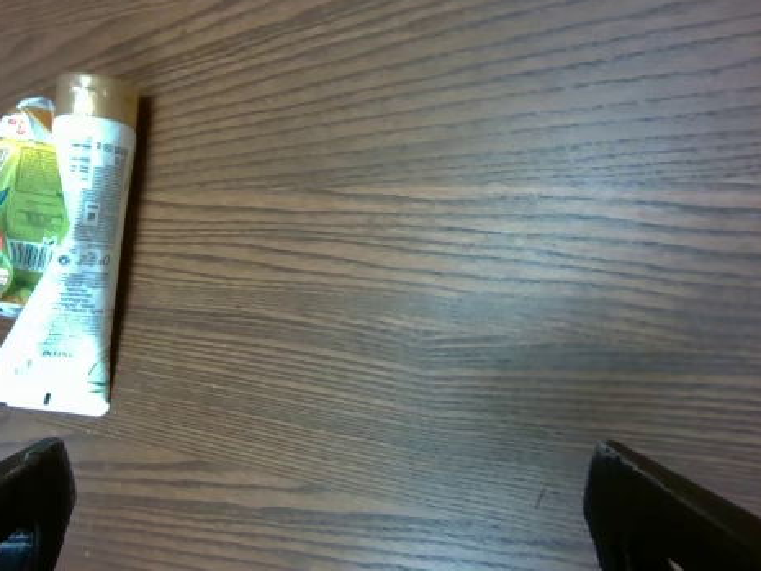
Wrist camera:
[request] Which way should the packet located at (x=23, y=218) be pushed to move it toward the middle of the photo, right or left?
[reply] right
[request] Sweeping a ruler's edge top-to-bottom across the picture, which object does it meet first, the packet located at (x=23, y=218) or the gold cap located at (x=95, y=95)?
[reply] the gold cap
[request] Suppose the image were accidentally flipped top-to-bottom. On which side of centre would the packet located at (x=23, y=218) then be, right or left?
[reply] left
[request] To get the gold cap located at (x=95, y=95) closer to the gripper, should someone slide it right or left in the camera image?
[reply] right
